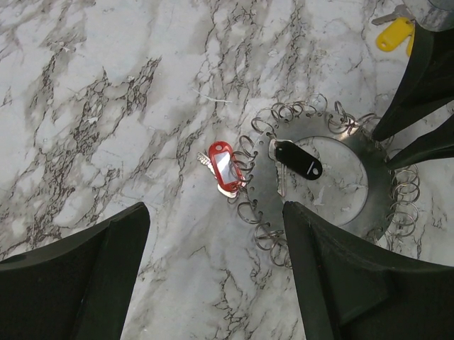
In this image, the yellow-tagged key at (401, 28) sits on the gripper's right.
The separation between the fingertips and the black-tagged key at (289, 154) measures 126 millimetres.
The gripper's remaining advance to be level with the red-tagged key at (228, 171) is 82 millimetres.
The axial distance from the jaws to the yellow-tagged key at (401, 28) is 231 millimetres.
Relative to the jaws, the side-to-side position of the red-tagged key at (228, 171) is 6 millimetres to the right.
